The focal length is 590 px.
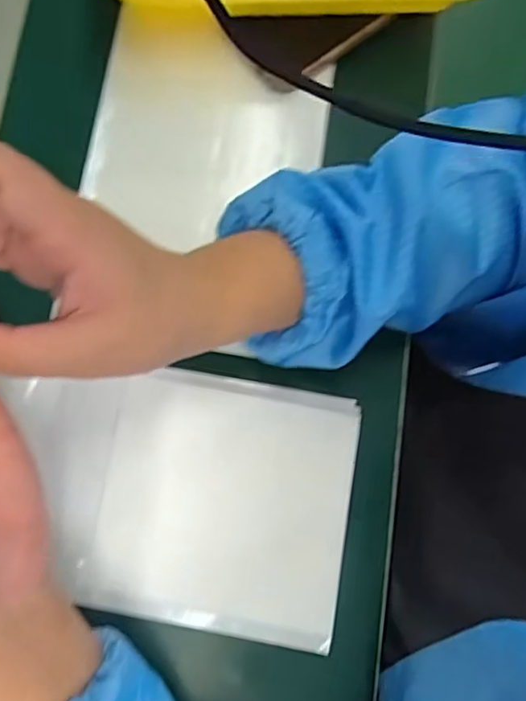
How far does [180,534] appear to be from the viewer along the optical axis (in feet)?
1.132

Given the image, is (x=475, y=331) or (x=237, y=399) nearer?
(x=237, y=399)

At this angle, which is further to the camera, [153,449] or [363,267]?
[153,449]

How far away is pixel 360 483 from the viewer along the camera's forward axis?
0.380 metres

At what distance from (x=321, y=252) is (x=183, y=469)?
0.152m

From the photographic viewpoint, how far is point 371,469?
1.258 feet

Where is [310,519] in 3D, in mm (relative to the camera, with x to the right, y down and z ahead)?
(28, 108, 366)

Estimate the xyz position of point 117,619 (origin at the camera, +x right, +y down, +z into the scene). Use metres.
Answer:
(-0.085, 0.159, 0.319)

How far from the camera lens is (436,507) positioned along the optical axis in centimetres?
35.3

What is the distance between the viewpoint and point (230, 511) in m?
0.358

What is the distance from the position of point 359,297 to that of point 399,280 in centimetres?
2.0

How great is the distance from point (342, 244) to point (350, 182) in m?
0.034

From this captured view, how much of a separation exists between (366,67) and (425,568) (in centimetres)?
43.1

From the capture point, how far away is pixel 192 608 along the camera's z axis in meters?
0.328

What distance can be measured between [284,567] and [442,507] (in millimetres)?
98

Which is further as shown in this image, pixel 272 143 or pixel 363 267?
pixel 272 143

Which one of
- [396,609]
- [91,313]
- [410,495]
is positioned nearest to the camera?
[91,313]

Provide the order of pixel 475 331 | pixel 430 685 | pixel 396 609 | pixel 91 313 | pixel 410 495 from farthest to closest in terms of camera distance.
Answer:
pixel 475 331, pixel 410 495, pixel 396 609, pixel 430 685, pixel 91 313

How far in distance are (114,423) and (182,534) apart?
0.080m

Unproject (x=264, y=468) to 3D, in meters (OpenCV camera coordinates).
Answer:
(0.000, 0.076, 0.369)

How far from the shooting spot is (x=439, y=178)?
1.120ft

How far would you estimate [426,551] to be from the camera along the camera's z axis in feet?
1.129

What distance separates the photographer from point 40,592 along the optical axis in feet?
0.765
